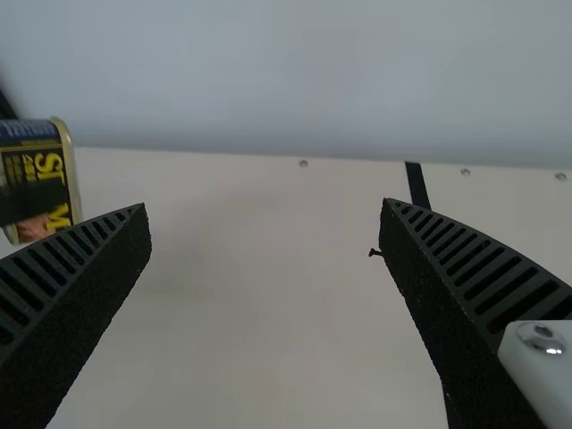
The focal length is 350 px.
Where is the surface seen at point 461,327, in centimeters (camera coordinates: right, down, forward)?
(3.7, 2.4, 7.3)

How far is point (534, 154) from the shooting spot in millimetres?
571

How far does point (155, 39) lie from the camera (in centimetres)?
53.5

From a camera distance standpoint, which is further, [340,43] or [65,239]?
[340,43]

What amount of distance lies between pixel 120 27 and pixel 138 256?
549 millimetres

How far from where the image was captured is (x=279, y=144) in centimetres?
62.9

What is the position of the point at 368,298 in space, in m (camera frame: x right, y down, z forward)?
(0.091, 0.095, 0.391)

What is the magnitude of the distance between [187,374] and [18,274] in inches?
11.86

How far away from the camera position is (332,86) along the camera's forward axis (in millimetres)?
550

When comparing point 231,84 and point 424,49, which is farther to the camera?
point 231,84

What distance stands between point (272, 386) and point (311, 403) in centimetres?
3.9

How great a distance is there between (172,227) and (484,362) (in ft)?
1.520

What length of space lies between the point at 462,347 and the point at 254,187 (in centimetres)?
48.1

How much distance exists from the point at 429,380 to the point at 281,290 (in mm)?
175

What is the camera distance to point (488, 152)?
0.581 m

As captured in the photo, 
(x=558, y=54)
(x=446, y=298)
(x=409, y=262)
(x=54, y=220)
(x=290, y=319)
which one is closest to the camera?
(x=446, y=298)

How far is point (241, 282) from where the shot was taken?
0.415 meters

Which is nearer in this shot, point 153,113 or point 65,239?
point 65,239

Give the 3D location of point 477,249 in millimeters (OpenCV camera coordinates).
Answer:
(47, 9, 86)

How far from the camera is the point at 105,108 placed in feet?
2.093

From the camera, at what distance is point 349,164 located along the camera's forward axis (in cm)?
57.3

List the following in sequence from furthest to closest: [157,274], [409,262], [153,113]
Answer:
[153,113] > [157,274] > [409,262]

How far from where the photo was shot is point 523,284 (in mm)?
73
